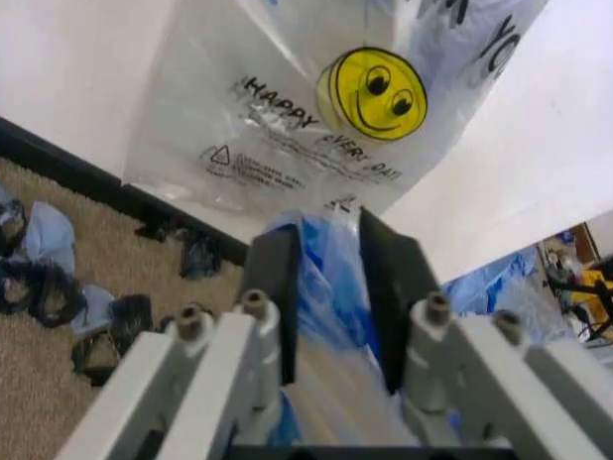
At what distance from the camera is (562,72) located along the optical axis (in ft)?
1.106

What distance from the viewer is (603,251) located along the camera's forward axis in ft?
10.864

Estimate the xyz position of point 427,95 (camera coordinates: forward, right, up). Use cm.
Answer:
(29.2, 10.9, 9.1)

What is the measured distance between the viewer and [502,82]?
342mm

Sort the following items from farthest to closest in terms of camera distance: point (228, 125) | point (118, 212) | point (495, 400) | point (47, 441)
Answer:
point (118, 212) > point (47, 441) > point (228, 125) > point (495, 400)

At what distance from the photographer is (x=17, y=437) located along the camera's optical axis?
323 millimetres

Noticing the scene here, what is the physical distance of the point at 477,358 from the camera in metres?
0.069

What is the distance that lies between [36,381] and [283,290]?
15.49 inches

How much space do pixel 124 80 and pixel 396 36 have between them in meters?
0.253

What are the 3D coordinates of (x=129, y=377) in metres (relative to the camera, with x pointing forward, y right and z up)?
(0.069, -0.038, -0.024)

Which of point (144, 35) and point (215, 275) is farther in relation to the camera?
point (215, 275)

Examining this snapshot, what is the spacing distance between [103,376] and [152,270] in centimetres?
12.1

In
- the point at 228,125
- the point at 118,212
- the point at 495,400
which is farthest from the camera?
the point at 118,212

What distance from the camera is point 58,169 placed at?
1.282ft

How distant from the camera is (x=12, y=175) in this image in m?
0.372

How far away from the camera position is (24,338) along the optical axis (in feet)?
1.137

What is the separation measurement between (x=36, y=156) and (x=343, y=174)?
1.174 feet

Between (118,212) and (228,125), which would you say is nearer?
(228,125)

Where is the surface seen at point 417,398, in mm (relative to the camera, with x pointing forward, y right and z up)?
(91, 31, -36)

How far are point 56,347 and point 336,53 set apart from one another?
387 millimetres

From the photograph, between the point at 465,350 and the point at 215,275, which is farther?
the point at 215,275

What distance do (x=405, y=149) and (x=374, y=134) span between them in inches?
2.13

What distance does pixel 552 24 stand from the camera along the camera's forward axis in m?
0.299
